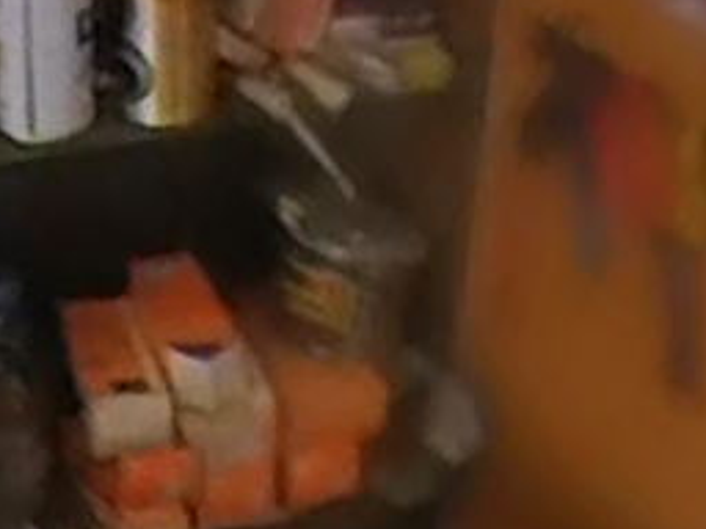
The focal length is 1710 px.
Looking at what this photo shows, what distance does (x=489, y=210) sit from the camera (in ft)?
4.089

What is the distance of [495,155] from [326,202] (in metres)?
0.149

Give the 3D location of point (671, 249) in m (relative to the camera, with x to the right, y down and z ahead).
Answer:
(0.202, -0.010, 1.070)

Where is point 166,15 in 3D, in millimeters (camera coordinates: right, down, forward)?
(-116, -157, 1099)

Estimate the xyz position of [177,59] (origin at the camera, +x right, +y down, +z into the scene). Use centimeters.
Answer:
(-11.1, -13.2, 112.0)

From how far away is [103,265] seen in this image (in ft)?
4.209

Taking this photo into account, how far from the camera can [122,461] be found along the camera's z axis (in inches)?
48.86

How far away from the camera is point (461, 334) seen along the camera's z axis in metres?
1.337

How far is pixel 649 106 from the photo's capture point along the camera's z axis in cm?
106.7

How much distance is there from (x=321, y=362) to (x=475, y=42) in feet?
0.968

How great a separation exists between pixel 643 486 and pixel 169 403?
1.111 ft

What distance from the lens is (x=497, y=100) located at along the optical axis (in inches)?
46.24

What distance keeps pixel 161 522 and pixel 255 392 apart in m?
0.121

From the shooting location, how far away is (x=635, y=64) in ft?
3.431

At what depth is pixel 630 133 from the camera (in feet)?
3.610

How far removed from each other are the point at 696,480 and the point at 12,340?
0.510 m

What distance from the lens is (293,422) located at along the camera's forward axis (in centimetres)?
133.9
